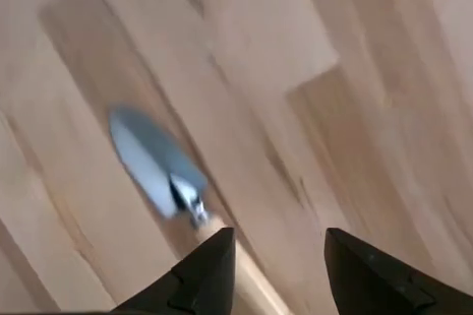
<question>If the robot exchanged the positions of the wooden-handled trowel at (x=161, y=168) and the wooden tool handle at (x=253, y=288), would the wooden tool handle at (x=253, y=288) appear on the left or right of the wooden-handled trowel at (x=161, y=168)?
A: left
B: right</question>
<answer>A</answer>
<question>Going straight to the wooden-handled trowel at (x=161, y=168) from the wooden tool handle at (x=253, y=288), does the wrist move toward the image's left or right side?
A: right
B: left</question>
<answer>B</answer>
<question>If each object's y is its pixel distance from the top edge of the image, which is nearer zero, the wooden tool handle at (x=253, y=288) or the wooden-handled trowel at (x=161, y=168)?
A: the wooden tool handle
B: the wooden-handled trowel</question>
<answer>B</answer>
